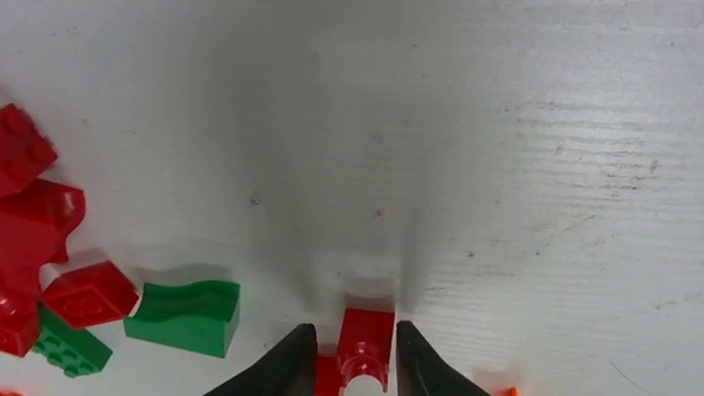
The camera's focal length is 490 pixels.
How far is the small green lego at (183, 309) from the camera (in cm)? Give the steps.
Physical span ≈ 2.0 cm
Opposite edges: (175, 348), (189, 285)
Apparent span = sqrt((189 - 175)^2 + (348 - 285)^2) = 65 px
Distance = focal length * physical span / apparent span = 490 * 2.0 / 65 = 15.1 cm
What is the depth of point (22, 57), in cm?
10.6
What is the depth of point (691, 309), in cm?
13.7
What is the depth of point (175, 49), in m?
0.102
